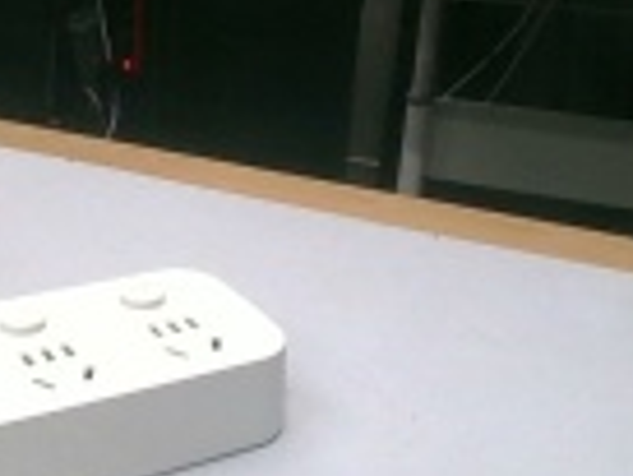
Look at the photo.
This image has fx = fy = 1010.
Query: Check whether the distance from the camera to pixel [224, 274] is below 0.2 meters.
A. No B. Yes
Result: A
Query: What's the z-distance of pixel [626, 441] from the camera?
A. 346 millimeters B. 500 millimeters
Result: A
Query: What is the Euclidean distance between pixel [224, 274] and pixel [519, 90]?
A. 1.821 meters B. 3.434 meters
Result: A
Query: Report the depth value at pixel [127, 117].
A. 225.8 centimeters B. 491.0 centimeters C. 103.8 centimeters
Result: A
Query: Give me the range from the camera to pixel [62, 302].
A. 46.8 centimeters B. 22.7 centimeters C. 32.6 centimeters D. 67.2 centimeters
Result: C
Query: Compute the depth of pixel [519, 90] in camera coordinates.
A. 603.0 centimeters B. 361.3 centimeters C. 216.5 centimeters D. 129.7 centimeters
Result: C
